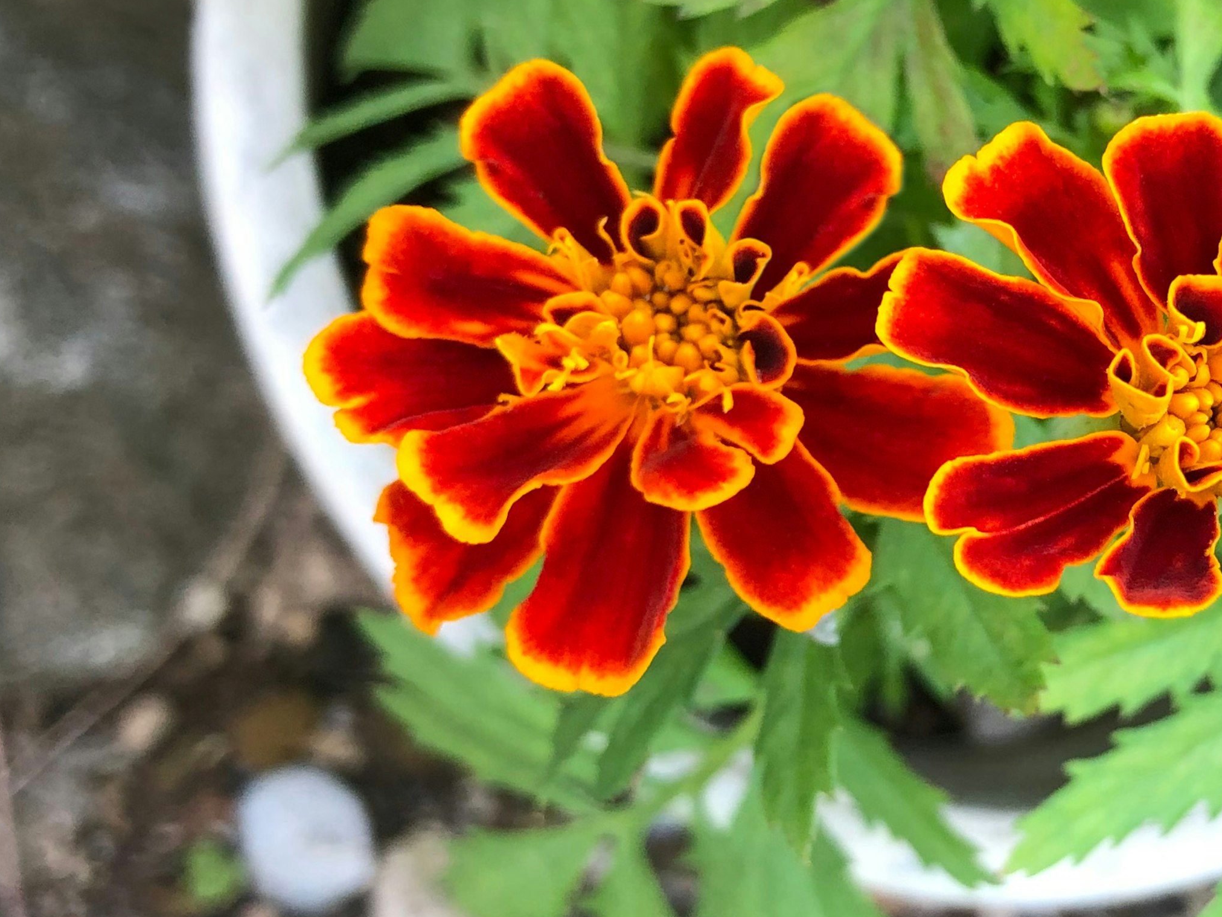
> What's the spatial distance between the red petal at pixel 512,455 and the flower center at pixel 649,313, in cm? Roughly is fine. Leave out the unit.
2
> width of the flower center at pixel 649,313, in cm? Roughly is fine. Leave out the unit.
2
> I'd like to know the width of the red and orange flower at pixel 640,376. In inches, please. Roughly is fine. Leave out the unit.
2
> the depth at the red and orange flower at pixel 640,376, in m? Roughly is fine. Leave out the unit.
0.18
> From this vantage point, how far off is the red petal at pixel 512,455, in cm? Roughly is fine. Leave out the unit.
17
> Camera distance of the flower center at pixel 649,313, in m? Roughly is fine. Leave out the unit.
0.18
